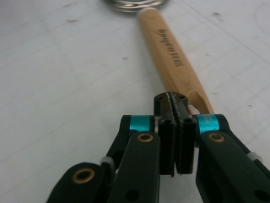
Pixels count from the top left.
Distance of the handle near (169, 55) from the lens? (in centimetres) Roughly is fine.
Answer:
13 cm.
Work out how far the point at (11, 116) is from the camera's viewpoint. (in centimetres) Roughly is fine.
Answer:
That's 14 cm.
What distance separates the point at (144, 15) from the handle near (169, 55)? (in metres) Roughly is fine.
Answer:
Roughly 0.05 m.
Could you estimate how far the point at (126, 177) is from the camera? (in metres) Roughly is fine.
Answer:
About 0.05 m from the camera.
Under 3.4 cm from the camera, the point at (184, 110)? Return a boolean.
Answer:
False
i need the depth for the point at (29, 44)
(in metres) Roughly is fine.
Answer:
Depth: 0.17 m.
